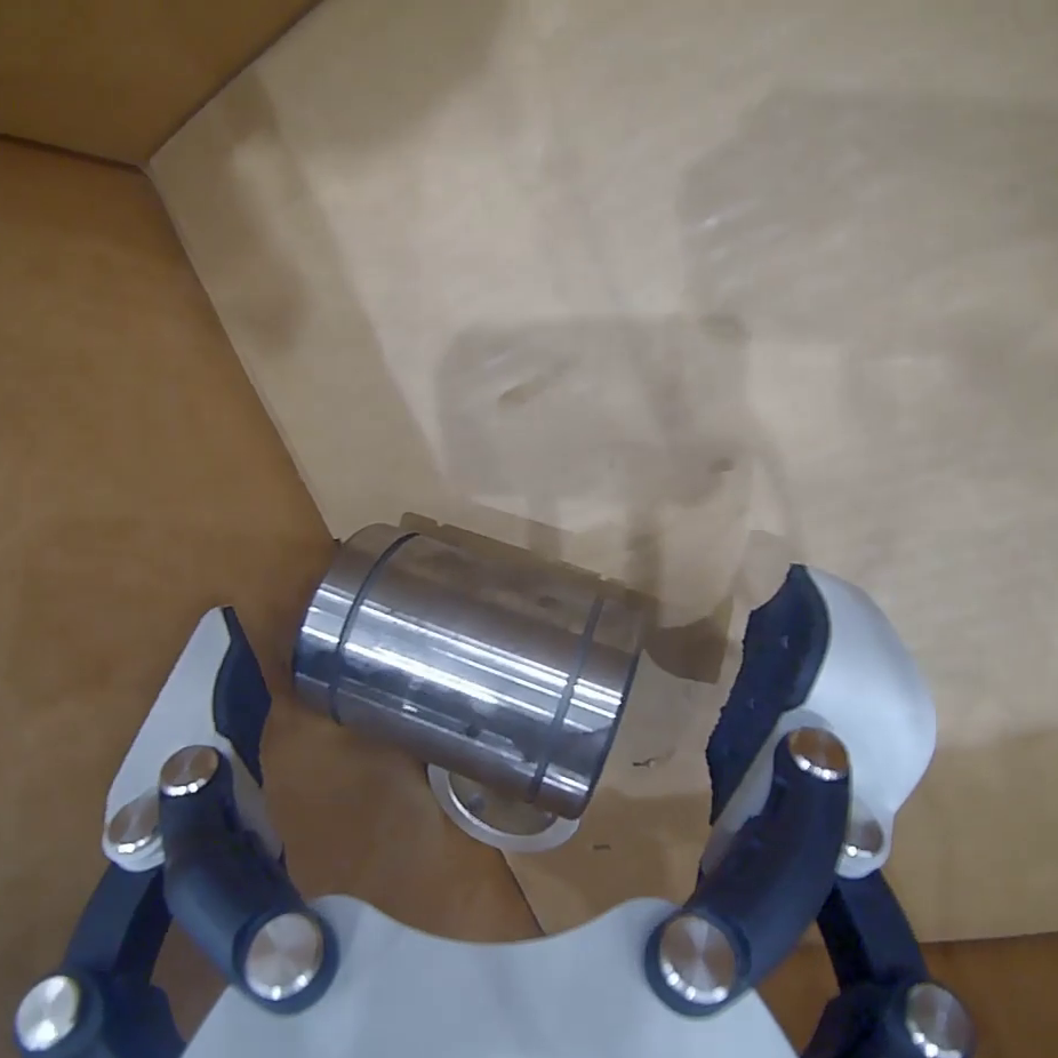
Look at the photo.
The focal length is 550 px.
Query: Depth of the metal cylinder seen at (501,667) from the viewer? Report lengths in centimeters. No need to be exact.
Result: 11 centimeters.
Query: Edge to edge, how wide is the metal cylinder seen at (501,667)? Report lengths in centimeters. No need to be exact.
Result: 5 centimeters.
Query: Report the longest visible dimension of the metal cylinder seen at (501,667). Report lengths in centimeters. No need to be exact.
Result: 7 centimeters.
